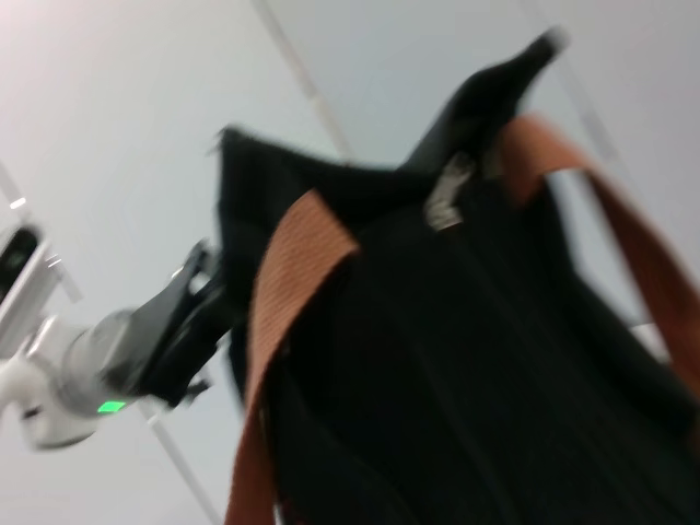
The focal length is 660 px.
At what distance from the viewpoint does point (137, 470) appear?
0.79 m

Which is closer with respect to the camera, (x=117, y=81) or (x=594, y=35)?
(x=594, y=35)

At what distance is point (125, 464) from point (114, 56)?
0.50m

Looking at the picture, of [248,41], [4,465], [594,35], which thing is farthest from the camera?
[248,41]

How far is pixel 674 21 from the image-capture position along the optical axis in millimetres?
532

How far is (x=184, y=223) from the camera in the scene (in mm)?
855

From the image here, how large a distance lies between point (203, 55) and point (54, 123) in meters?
0.21

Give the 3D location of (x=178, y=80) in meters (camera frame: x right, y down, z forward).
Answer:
(-0.234, -0.241, 0.875)

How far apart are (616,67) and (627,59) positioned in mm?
13

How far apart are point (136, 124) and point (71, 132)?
3.02 inches

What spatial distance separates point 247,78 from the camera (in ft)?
3.00

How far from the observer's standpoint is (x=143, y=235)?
83.2 cm

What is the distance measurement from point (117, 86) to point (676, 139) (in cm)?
64.5

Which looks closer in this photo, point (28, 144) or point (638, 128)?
point (638, 128)

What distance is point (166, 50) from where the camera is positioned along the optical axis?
0.87 metres

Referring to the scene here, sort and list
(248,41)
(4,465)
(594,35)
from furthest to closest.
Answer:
(248,41) > (4,465) > (594,35)

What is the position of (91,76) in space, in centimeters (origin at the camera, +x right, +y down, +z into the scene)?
(-33.0, -23.4, 83.0)

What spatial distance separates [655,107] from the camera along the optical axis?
22.81 inches

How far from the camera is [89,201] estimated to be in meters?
0.81

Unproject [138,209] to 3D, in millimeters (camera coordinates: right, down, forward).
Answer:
(-274, -69, 833)

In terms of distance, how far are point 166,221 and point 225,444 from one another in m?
0.29

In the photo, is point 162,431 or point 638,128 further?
point 162,431

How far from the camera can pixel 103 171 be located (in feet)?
2.70
